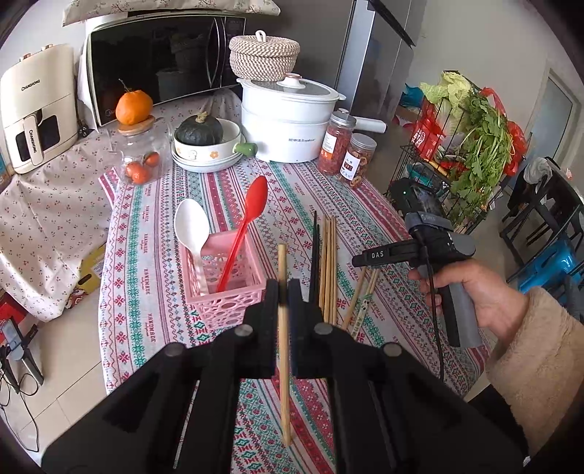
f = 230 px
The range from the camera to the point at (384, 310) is 300 millimetres.
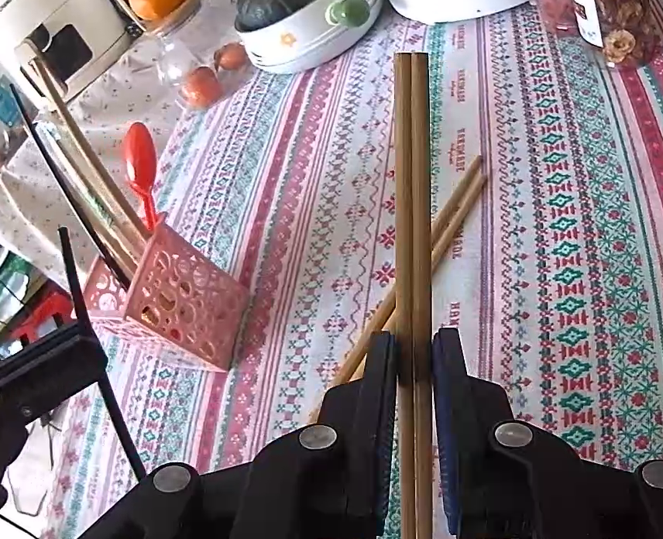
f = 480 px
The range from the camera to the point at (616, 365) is 202 millimetres.
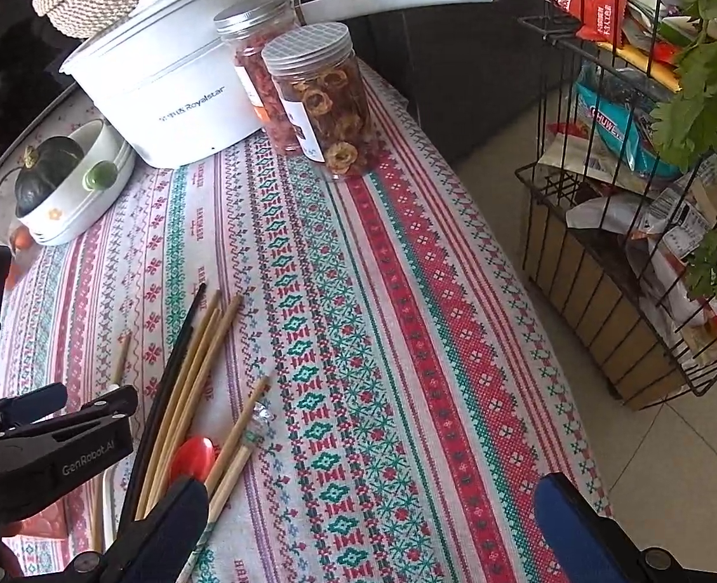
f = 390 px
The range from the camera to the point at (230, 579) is 167 millimetres.
